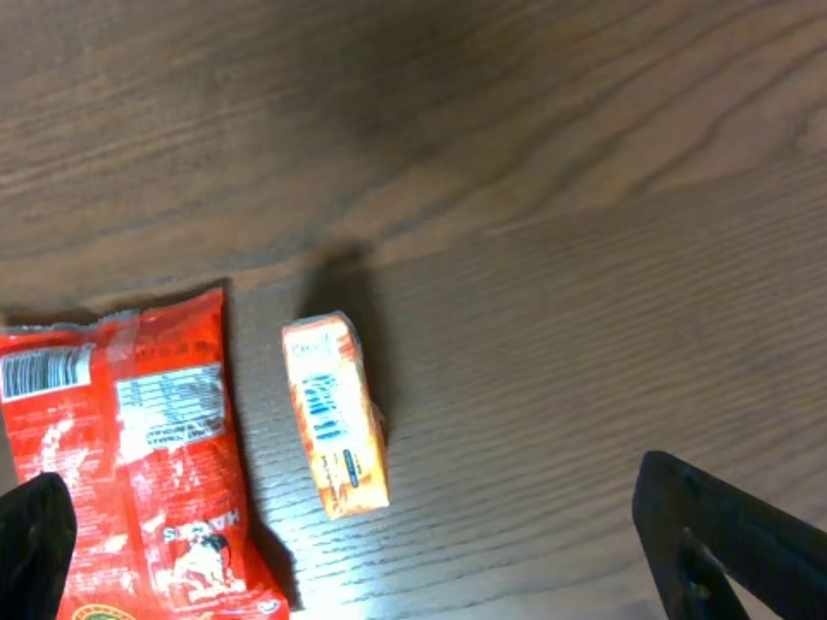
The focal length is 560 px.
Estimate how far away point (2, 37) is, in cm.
26.4
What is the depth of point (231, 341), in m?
0.262
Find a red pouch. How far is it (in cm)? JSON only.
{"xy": [109, 388], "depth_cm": 23.2}
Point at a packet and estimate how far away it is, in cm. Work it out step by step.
Location: (331, 402)
Opposite edges: (311, 319), (361, 512)
Size in pixels = sqrt((361 - 311)^2 + (512 - 319)^2) = 199 px
Actual size ≈ 7.6 cm
Depth = focal length * actual size / size in pixels = 560 * 7.6 / 199 = 21.4 cm
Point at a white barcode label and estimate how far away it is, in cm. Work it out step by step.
Location: (40, 371)
Opposite edges: (1, 379), (88, 361)
Size in pixels = sqrt((88 - 1)^2 + (379 - 361)^2) = 89 px
Actual size ≈ 3.9 cm
Depth = focal length * actual size / size in pixels = 560 * 3.9 / 89 = 24.5 cm
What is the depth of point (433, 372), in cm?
25.9
